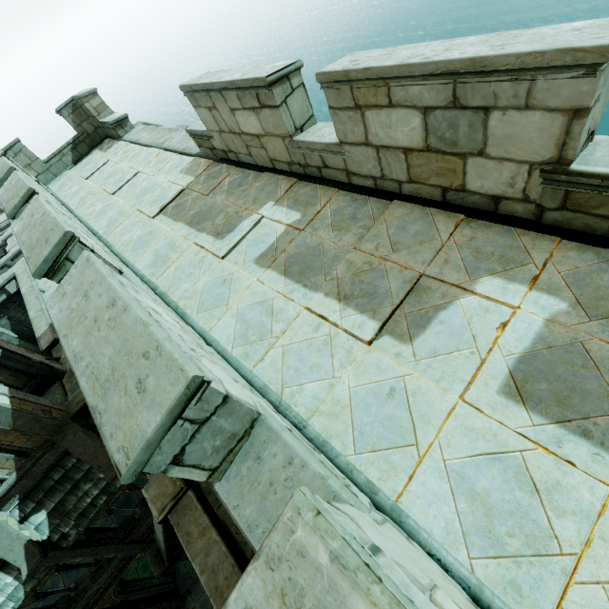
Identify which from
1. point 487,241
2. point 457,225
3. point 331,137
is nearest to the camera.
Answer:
point 487,241

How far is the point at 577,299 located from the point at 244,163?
17.4 ft

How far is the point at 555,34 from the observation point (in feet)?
6.81

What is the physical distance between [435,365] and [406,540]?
4.07 ft

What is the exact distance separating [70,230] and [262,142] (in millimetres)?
2943

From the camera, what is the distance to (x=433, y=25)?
70.6 m

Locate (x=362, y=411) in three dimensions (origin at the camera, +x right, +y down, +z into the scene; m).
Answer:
(0.47, 0.88, 2.51)

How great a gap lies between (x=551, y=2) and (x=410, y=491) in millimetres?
85871

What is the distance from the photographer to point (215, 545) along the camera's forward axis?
613cm

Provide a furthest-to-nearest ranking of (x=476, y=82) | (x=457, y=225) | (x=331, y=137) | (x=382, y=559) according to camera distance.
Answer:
(x=331, y=137) > (x=457, y=225) > (x=476, y=82) > (x=382, y=559)

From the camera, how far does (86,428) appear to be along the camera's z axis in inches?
397

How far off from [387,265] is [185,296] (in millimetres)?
2745

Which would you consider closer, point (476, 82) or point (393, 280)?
point (476, 82)

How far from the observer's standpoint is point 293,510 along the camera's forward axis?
3.49 feet

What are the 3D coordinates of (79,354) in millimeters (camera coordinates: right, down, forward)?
(-1618, 359, 2189)

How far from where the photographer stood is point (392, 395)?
2.49 m

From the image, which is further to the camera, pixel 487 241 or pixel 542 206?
pixel 487 241

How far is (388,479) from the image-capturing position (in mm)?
2186

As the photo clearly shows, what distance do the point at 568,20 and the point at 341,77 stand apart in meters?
75.0

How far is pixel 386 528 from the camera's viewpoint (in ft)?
5.51

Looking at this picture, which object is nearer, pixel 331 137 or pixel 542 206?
pixel 542 206

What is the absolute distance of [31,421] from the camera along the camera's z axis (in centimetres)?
884

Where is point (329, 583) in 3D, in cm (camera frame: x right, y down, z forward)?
(8, 85, 93)
